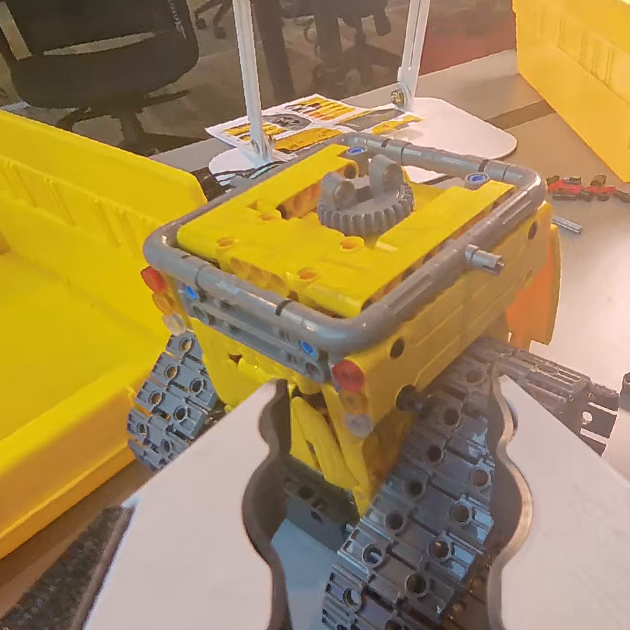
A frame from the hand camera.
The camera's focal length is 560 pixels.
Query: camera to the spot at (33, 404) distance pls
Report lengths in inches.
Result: Its depth is about 12.4 inches.
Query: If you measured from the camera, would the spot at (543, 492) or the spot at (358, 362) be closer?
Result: The spot at (543, 492) is closer to the camera.
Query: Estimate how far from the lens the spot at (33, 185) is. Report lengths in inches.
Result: That's 14.8 inches.
